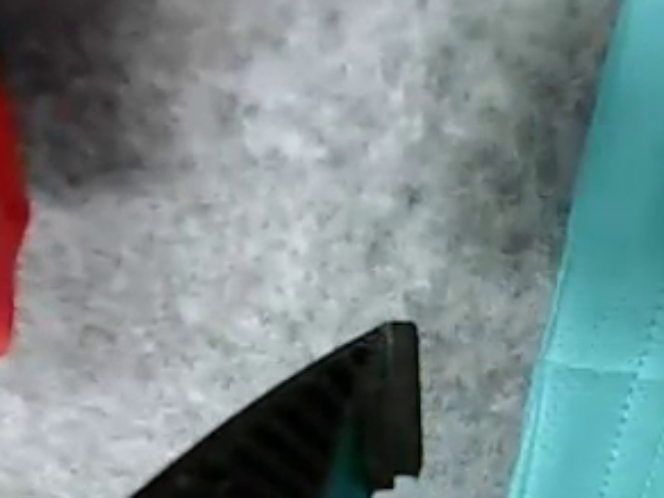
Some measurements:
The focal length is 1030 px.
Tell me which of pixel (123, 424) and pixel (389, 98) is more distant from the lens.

Pixel (123, 424).

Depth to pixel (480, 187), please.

~5.1 inches.

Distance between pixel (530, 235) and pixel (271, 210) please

~1.3 inches.

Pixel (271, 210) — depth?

~5.3 inches.

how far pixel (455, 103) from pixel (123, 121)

~1.6 inches.

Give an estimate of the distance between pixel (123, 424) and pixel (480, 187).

~2.6 inches.

